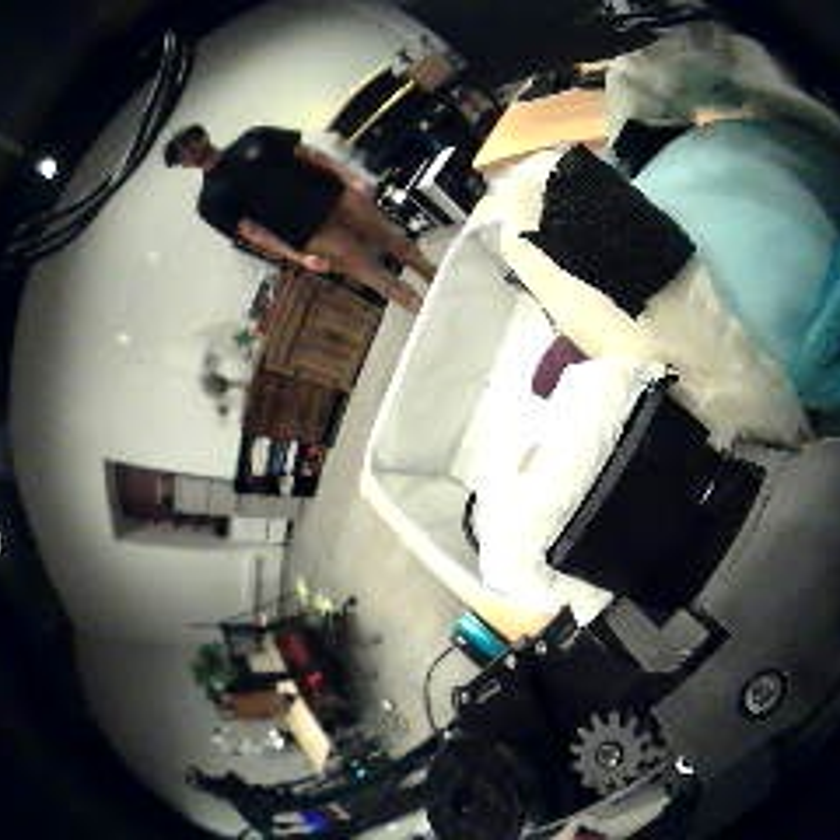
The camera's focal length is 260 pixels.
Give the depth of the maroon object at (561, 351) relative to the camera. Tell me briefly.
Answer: Roughly 26.4 centimeters from the viewpoint.
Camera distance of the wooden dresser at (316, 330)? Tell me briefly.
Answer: It's about 186.3 centimeters away.
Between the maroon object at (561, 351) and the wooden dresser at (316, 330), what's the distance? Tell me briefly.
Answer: My estimate is 208.2 centimeters.
